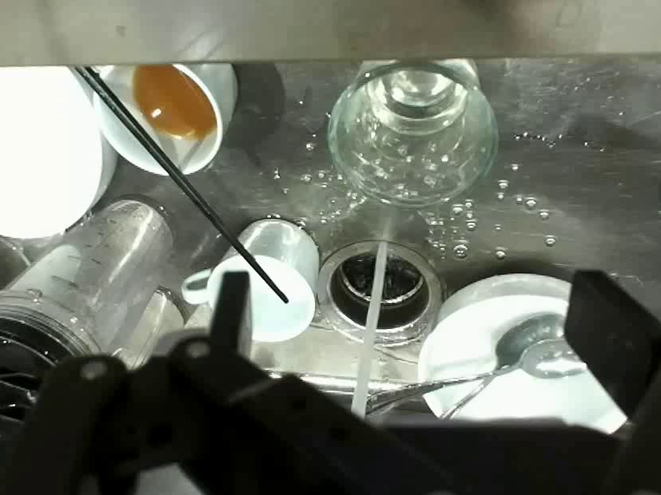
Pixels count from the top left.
<question>What's the camera depth reading for the surface at (41, 41)?</question>
<answer>approximately 23.6 centimeters</answer>
<question>Give me the depth of the drain seen at (403, 288).</question>
<answer>approximately 54.0 centimeters</answer>
<question>Measure how far the sink seen at (604, 223) and the drain seen at (403, 288) are from each other.</question>
<answer>approximately 17.4 centimeters</answer>
<question>How far from the camera would you say the surface at (150, 11) is?</question>
<answer>approximately 22.2 centimeters</answer>
<question>Can you tell how much farther the camera is from the surface at (388, 332) than from the surface at (39, 295)?</question>
<answer>approximately 19.1 centimeters</answer>
